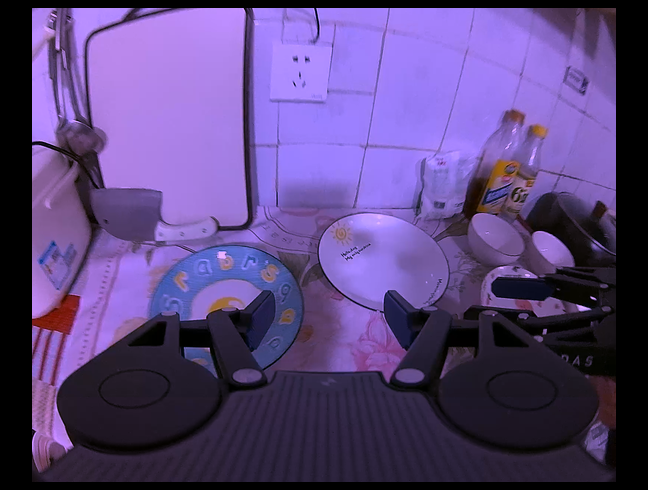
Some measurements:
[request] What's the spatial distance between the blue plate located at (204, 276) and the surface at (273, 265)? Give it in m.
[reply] 0.108 metres
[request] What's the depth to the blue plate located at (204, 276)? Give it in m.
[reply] 0.383 metres
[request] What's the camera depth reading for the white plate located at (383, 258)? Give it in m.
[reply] 0.437 metres
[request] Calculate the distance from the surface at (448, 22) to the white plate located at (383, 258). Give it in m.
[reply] 0.407 metres
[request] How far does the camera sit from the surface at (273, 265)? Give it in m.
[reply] 0.388 metres
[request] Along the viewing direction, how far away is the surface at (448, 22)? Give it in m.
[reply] 0.299 metres
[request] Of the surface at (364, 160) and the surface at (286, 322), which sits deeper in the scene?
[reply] the surface at (364, 160)
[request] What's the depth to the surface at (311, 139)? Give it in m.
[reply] 0.441 metres
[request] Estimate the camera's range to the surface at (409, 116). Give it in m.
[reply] 0.429 metres
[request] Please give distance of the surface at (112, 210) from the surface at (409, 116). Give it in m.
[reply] 0.544 metres
